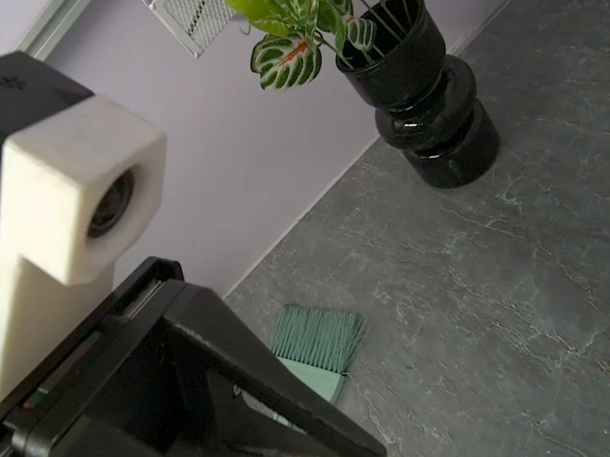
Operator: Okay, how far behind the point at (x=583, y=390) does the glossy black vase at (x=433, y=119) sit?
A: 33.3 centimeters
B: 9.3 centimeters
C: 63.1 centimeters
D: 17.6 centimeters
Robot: B
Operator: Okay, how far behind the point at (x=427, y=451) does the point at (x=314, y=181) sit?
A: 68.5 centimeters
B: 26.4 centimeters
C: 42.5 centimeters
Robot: B
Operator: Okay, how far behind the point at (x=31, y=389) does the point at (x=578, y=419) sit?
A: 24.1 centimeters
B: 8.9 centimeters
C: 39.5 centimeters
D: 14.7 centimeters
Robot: A
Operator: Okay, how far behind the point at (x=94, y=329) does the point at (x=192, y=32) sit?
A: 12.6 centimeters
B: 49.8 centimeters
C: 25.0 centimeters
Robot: C
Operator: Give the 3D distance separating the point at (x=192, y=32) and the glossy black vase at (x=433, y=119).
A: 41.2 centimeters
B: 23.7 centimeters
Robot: B
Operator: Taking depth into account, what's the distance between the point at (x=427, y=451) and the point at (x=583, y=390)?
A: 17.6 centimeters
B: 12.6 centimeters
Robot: B
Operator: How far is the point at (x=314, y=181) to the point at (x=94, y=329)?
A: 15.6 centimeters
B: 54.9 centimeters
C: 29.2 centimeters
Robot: B
